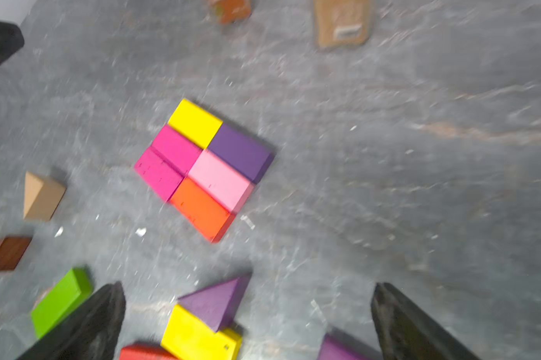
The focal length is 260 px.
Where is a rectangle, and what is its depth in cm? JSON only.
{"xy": [215, 177], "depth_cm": 24.5}
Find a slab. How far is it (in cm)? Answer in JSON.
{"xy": [236, 148], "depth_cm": 24.8}
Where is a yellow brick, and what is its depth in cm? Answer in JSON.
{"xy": [205, 349], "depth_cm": 20.1}
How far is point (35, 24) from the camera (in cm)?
47.5
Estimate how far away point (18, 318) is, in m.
0.286
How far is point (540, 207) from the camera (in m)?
0.176
